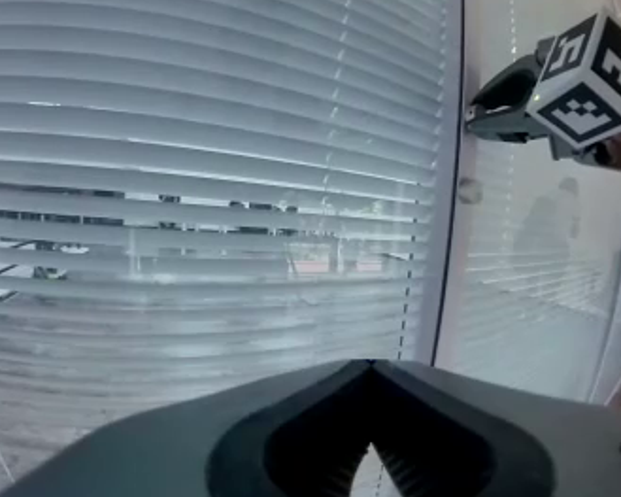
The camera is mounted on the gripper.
please estimate depth for the spot at pixel [476, 337]
Measure in m. Round it.
0.42 m.

What's the distance to the spot at pixel [491, 354] from the camera position in m? Round it.
Roughly 0.44 m.

At what distance from the camera does the spot at pixel [570, 50] appear in m? Round it.
Roughly 0.12 m.

Please tell me the depth of the spot at pixel [604, 121] as seen from the camera. Measure in m. Round it.
0.13 m, roughly.

Find out if the spot at pixel [438, 205] is farther than 0.7 m from the camera
True or false?
False.

